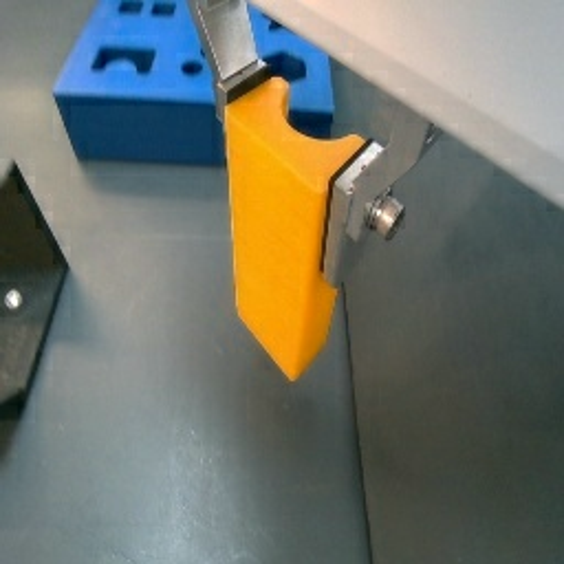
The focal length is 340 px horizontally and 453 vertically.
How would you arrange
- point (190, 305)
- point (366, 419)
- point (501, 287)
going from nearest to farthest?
1. point (501, 287)
2. point (366, 419)
3. point (190, 305)

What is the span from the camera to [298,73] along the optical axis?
1.051ft

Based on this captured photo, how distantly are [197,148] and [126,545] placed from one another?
0.754ft

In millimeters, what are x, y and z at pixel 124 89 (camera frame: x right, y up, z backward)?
(-123, 118, -277)

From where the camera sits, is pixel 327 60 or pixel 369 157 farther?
pixel 327 60

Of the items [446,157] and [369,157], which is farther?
[446,157]

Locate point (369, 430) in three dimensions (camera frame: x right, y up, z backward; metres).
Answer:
(0.055, -0.065, -0.201)

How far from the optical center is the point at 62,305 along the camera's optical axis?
24.3cm

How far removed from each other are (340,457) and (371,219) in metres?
0.136

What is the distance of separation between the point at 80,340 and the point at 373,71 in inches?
9.01

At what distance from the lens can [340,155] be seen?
0.115 meters

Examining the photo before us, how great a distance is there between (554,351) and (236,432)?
6.47 inches

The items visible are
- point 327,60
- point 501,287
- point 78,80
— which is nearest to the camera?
point 501,287

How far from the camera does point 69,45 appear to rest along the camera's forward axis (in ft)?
1.307

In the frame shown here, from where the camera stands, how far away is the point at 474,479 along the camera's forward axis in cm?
15.4

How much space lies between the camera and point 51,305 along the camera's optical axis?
0.236 meters

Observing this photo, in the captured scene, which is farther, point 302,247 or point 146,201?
point 146,201

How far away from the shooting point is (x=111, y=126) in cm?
29.1

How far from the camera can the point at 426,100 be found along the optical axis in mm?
71

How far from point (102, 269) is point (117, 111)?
0.102 m

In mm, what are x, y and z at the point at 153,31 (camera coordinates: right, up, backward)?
(-115, 177, -321)

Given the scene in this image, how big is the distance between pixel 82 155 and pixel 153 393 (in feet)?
0.634

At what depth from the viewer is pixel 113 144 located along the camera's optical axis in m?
0.302
